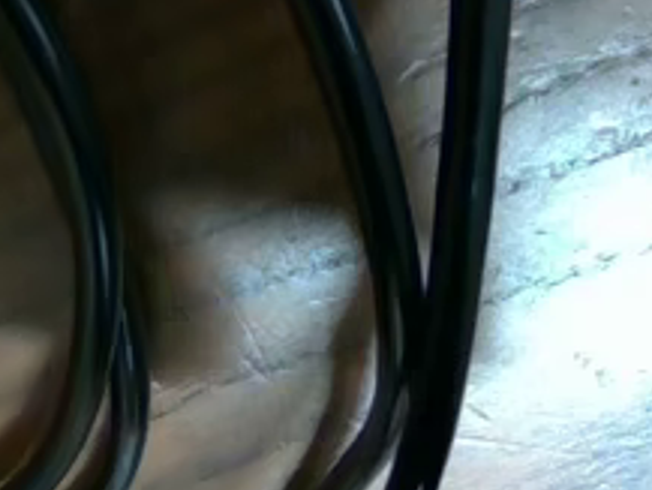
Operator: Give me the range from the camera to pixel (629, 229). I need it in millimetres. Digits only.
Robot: 101
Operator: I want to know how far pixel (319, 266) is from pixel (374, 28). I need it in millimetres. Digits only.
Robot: 26
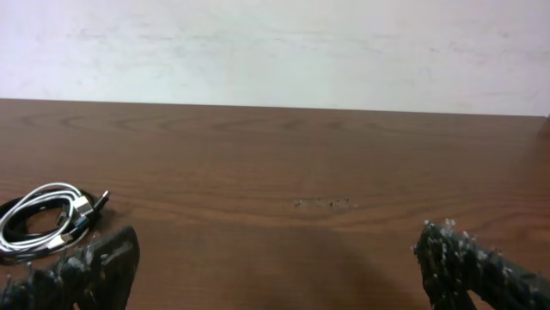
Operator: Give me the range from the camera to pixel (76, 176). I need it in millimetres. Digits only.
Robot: 397
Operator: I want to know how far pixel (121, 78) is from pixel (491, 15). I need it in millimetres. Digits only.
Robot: 728
